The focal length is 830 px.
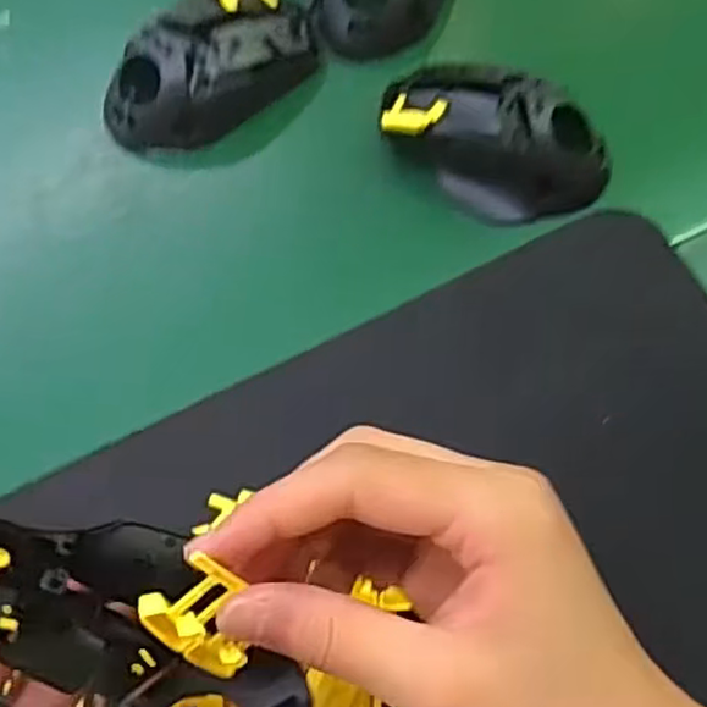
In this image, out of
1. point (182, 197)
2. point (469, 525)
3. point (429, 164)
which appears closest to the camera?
point (469, 525)

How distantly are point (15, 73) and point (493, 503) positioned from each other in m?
0.552

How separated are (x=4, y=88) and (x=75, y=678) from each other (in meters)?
0.523

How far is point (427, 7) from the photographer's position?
46.2cm

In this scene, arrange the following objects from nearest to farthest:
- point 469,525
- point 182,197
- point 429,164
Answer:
1. point 469,525
2. point 429,164
3. point 182,197

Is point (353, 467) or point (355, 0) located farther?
point (355, 0)

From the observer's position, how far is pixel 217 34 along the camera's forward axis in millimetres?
435

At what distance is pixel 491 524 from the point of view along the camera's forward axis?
212mm

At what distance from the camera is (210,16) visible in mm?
442

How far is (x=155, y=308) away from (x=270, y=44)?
0.364 metres

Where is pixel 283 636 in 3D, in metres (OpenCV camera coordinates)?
(-0.018, 0.075, 0.217)

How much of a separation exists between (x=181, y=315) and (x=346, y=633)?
0.572m

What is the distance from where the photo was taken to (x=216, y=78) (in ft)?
1.421

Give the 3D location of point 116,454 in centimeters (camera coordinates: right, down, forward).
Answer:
(-10.2, 4.5, 37.5)

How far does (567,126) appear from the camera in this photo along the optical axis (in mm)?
412

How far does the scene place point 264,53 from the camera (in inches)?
17.35

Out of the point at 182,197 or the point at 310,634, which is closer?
the point at 310,634

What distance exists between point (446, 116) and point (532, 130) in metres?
0.043

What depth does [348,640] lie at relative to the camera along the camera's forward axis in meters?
0.213

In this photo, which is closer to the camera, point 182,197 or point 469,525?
point 469,525

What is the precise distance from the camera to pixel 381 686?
212mm

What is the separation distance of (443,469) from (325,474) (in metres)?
0.031

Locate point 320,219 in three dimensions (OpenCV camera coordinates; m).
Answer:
(-0.022, -0.100, 0.646)
